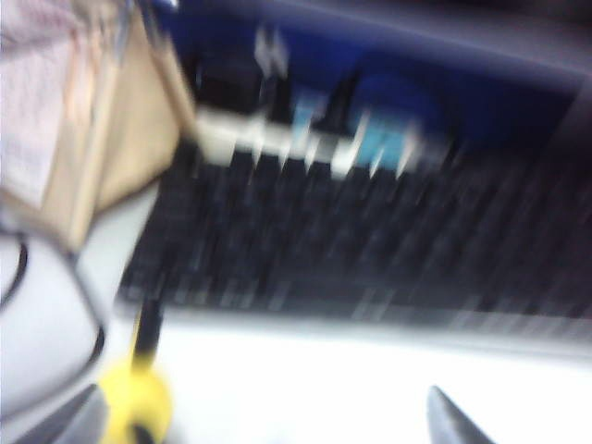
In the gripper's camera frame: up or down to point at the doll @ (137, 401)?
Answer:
Looks like down.
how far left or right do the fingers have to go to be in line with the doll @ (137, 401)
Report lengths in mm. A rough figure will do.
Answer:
Should be 46 mm left.
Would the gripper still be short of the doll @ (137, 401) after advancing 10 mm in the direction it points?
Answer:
Yes.
